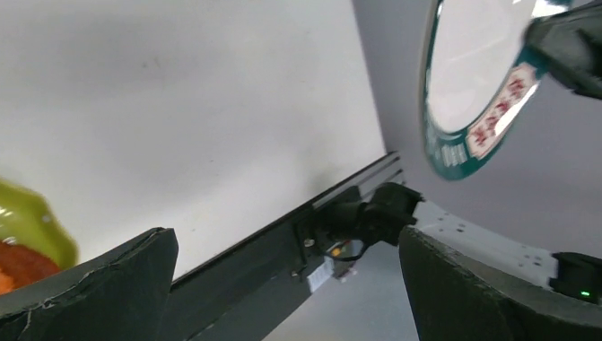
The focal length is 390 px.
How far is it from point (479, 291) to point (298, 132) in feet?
1.77

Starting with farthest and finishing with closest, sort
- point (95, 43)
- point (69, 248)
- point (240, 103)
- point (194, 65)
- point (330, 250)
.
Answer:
point (330, 250) → point (240, 103) → point (194, 65) → point (95, 43) → point (69, 248)

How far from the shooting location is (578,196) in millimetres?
728

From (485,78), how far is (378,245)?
550 millimetres

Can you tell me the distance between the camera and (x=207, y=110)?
482 millimetres

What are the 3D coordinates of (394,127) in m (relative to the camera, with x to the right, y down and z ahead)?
(0.203, -0.092, 0.860)

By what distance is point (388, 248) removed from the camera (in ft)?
2.64

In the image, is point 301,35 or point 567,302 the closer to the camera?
point 567,302

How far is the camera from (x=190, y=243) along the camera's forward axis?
443mm

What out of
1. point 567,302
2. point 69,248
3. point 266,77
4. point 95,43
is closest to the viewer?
point 567,302

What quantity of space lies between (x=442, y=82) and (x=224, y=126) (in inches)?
13.19

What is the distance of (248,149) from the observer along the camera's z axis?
529 mm

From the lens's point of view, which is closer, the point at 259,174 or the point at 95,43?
the point at 95,43

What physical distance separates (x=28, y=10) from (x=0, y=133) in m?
0.11

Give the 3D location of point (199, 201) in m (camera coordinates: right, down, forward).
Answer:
(-0.121, 0.037, 0.459)

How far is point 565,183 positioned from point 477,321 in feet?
2.59

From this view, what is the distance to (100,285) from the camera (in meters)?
0.09

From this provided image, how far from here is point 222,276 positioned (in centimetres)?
47.4

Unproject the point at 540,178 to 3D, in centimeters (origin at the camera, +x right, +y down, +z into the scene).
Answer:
(45.7, 1.5, 75.0)

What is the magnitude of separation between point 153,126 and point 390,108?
1.845 ft

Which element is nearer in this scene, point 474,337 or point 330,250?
point 474,337

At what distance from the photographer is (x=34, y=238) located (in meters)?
0.31

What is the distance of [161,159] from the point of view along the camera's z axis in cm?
42.5
